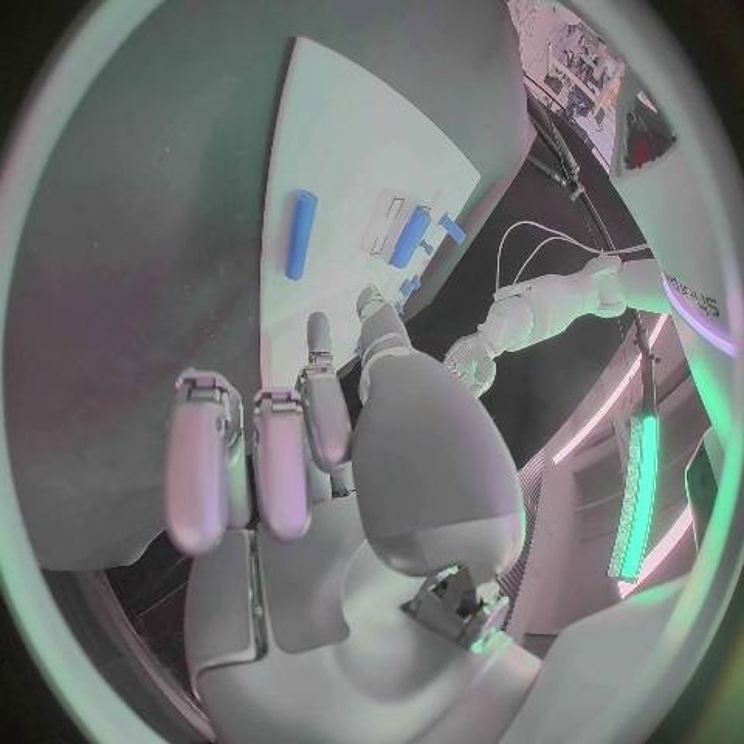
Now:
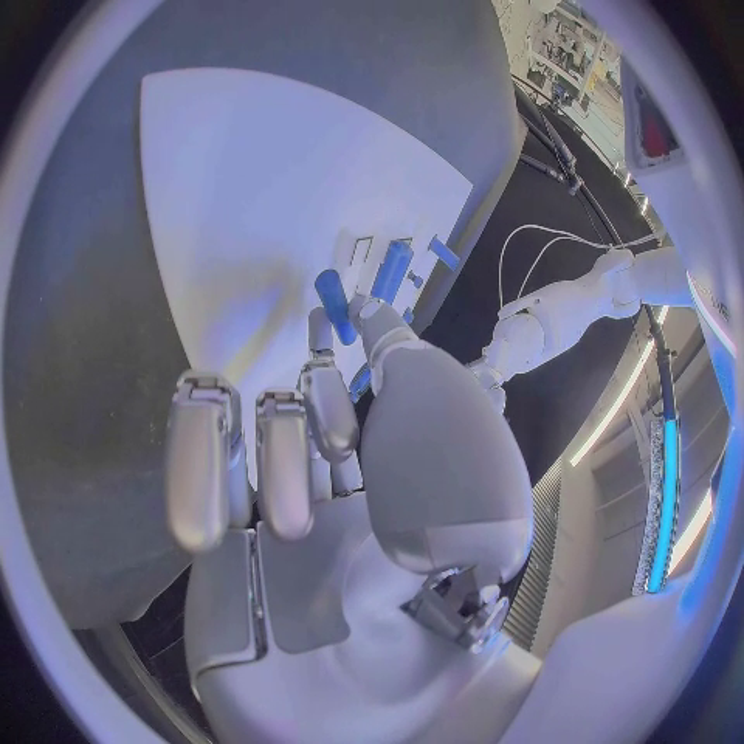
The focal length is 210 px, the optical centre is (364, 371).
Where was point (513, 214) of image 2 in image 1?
[516, 208]
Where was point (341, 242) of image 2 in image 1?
[382, 198]
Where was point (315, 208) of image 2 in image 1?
[372, 168]
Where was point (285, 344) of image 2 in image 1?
[328, 272]
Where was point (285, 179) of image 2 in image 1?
[361, 142]
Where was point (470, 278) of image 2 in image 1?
[470, 261]
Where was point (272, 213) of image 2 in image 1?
[348, 162]
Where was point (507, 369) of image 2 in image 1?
[499, 345]
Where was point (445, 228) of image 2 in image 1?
[455, 208]
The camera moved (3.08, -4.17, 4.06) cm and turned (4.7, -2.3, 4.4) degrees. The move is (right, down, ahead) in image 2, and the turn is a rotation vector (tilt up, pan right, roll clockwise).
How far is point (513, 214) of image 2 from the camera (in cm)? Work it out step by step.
Match in image 1: (516, 208)
Lens distortion: too large to triangulate
Estimated depth ≈ 53.1 cm
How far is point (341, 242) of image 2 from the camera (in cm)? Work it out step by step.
Match in image 1: (382, 198)
Lens distortion: too large to triangulate
Estimated depth ≈ 14.0 cm
